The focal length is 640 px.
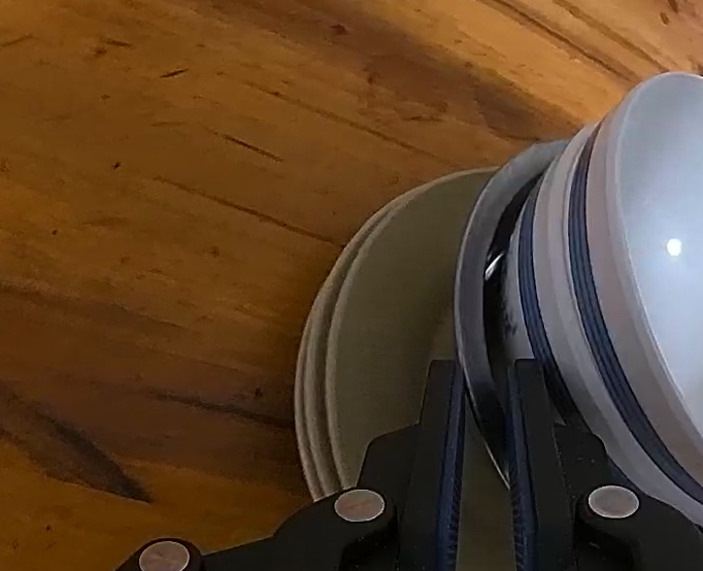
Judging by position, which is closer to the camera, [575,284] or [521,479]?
[521,479]

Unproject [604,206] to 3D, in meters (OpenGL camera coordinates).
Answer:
(0.045, 0.014, -0.105)

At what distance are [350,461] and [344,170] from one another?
102mm

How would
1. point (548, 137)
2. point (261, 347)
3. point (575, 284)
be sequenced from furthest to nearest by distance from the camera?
1. point (548, 137)
2. point (261, 347)
3. point (575, 284)

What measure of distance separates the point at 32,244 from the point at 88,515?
0.07 m

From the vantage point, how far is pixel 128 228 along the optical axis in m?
0.17

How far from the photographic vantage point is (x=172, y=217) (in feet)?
0.58

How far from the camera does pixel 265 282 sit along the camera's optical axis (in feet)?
0.60

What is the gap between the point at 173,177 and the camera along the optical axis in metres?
0.18

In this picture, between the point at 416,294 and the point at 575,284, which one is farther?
the point at 416,294

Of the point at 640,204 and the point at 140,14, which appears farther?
the point at 140,14

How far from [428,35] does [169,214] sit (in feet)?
0.45

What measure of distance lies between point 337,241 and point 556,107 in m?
0.14

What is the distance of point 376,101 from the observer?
8.81 inches

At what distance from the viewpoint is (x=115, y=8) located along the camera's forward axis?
187 mm

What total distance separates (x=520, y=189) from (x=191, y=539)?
0.392 ft

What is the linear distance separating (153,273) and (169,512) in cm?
6.3

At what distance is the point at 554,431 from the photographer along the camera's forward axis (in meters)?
0.10

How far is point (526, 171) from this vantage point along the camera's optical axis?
0.15 m

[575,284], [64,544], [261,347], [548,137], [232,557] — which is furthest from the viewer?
[548,137]

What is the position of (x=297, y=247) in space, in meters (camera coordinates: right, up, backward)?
(-0.016, 0.011, -0.191)

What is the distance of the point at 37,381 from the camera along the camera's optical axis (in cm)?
14.6

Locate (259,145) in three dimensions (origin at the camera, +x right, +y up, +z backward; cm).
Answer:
(-3.0, 4.3, -19.6)
